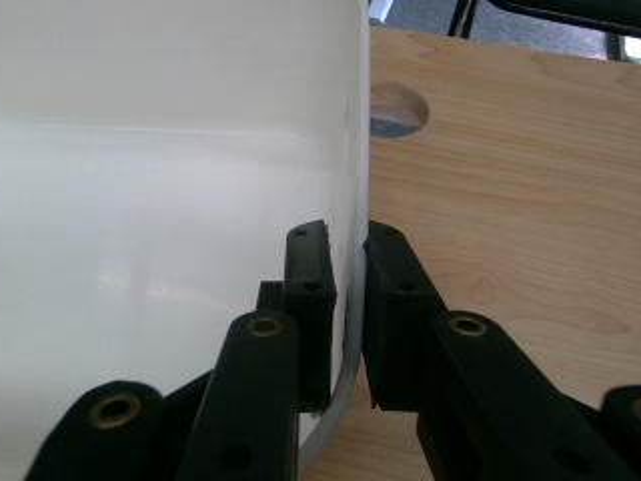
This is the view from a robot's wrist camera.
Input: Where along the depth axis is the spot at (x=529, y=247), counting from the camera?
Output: 20.6 cm.
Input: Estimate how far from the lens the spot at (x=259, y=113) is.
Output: 22.5 cm.
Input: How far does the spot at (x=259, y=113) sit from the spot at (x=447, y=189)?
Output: 10.4 cm.
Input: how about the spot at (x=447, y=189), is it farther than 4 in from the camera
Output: Yes.
